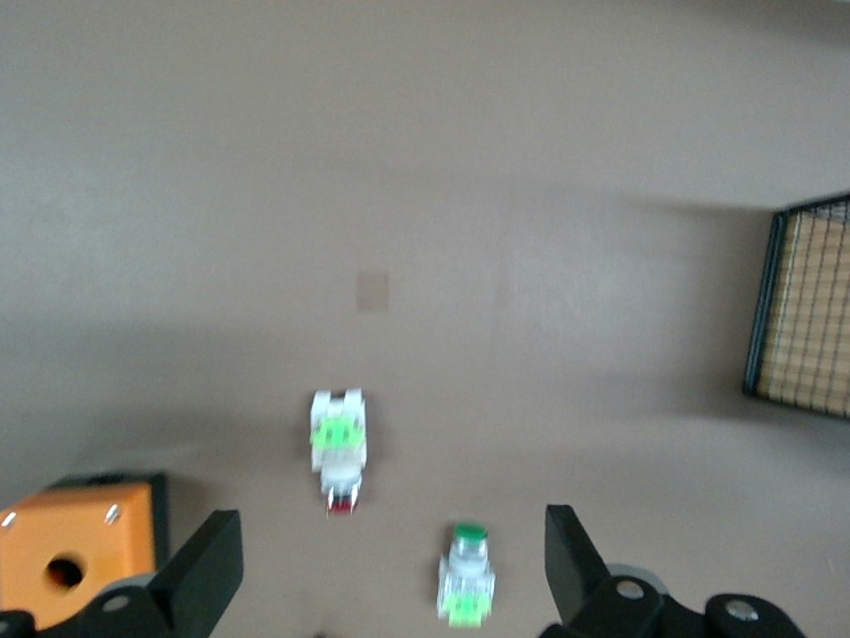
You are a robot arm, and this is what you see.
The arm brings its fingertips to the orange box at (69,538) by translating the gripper 20.0cm to the left, 7.5cm down and 12.8cm forward.
